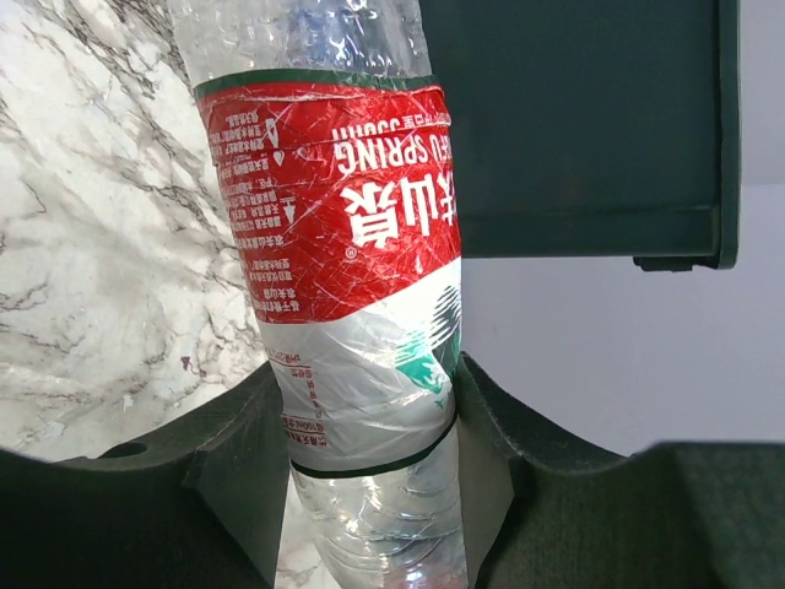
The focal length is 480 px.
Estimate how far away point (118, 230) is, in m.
0.266
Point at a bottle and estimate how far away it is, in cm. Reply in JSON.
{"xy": [363, 371], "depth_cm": 10.8}
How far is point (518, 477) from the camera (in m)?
0.062
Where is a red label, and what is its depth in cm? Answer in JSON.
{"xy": [336, 172], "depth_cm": 9.4}
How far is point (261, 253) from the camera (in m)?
0.102
